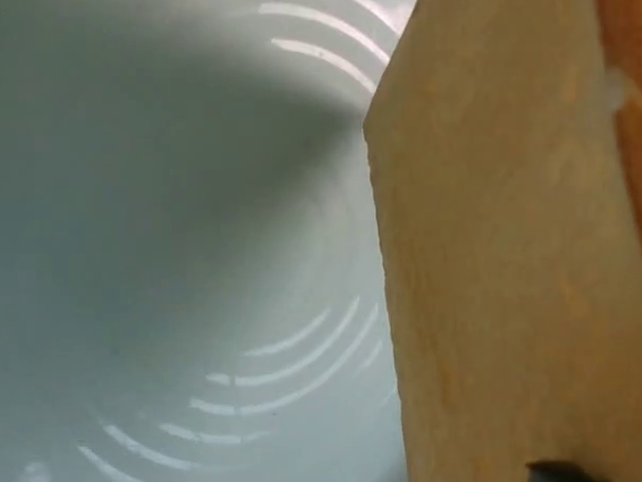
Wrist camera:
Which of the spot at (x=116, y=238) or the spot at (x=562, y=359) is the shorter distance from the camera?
The spot at (x=562, y=359).

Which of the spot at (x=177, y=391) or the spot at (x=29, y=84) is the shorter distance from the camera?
The spot at (x=29, y=84).

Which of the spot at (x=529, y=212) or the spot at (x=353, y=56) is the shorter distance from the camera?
The spot at (x=529, y=212).

